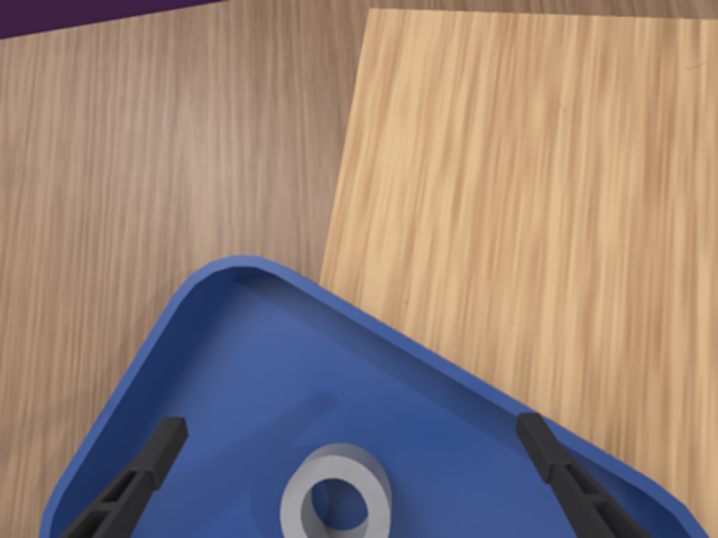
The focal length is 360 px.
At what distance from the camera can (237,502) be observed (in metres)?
0.190

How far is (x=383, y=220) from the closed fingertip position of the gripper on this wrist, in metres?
0.121

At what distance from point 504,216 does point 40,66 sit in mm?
337

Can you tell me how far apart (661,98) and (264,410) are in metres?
0.278

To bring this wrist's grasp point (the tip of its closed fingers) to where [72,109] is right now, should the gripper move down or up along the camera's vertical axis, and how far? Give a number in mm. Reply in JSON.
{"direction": "up", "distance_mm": 161}

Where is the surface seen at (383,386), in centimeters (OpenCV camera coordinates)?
(1.3, 6.2, 19.0)

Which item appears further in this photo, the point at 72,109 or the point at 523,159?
the point at 72,109

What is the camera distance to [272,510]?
0.614ft

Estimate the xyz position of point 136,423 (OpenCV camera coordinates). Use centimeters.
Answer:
(-12.7, 8.8, 20.4)

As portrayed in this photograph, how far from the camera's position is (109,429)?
18.5 cm

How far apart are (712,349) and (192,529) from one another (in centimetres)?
28.1

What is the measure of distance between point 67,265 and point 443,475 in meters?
0.257

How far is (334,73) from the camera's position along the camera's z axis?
227 millimetres

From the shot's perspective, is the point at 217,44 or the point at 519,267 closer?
the point at 519,267

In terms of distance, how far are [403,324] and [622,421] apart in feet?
0.379

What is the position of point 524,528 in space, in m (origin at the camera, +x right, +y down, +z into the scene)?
(0.079, 0.124, 0.171)

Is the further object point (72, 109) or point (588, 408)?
point (72, 109)

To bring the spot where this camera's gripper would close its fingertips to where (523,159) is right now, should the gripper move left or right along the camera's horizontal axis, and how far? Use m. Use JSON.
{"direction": "right", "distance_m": 0.095}

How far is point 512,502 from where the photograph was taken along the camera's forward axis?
0.570ft

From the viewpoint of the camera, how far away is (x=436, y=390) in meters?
0.186

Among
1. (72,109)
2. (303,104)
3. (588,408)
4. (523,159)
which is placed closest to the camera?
(588,408)

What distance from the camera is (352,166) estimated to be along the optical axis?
215 millimetres

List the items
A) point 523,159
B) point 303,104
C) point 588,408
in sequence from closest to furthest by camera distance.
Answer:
1. point 588,408
2. point 523,159
3. point 303,104

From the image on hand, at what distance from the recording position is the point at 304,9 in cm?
23.8

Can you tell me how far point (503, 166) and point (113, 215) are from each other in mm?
243

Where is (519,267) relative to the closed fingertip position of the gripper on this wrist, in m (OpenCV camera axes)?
(0.089, -0.051, 0.077)

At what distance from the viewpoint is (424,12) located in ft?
0.740
